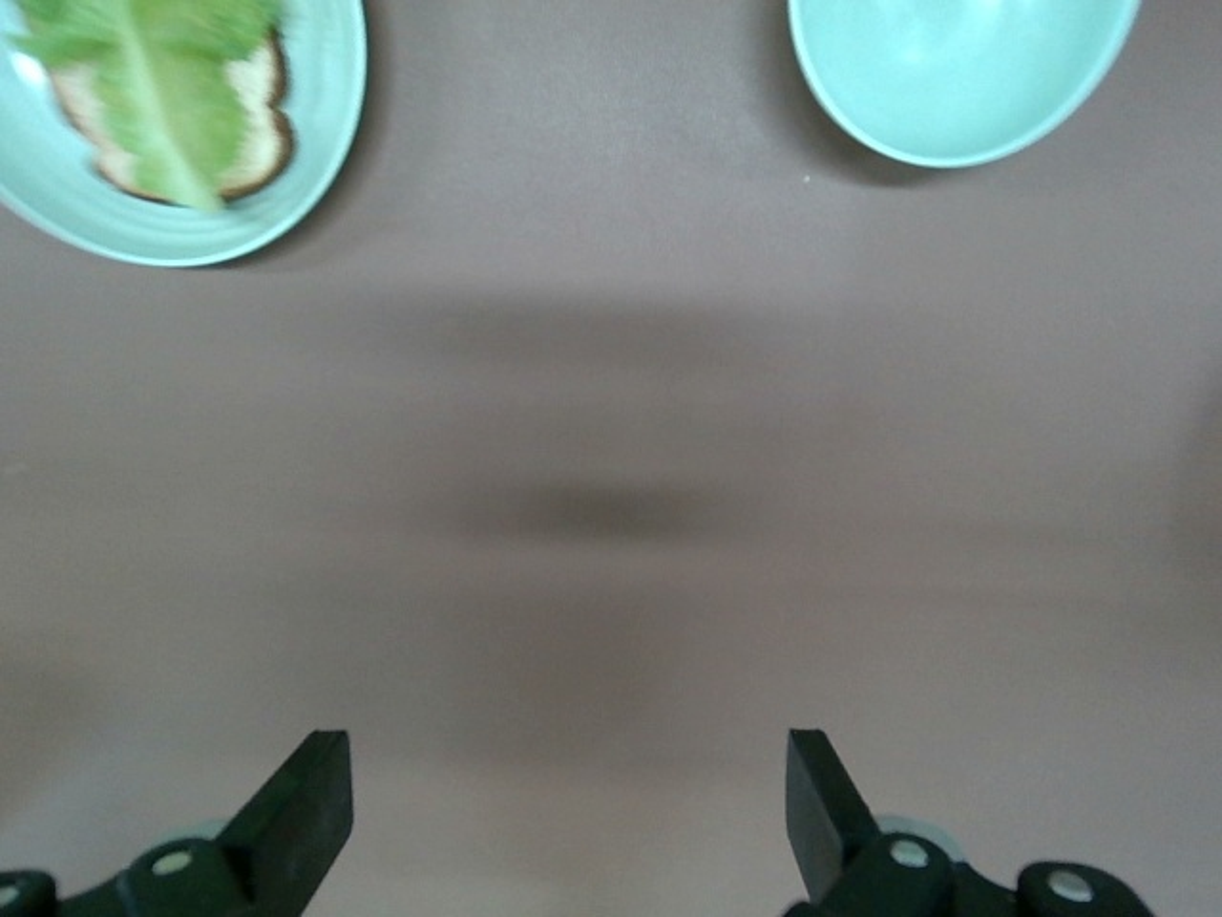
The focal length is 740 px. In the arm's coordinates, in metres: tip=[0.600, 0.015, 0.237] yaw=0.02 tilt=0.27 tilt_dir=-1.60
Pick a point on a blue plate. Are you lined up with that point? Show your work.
Blue plate: at (52, 186)
Going straight down, the gripper lands at: (601, 425)
Error right in the picture: about -0.252 m
Error up in the picture: about 0.123 m
Picture right, in the arm's axes = (cos(yaw), sin(yaw)) = (cos(0.02), sin(0.02)) = (1.000, 0.020)
Picture up, in the arm's axes = (-sin(yaw), cos(yaw)) = (-0.020, 1.000)
Move = error right * picture right + error up * picture up = -0.252 * (1.000, 0.020) + 0.123 * (-0.020, 1.000) = (-0.254, 0.118) m
Goal = tip + move = (0.600, 0.015) + (-0.254, 0.118) = (0.346, 0.133) m
Length of the move = sqrt((-0.254)^2 + 0.118^2) = 0.280 m
Lined up (within 0.02 m)? 0.280 >= 0.02, so no
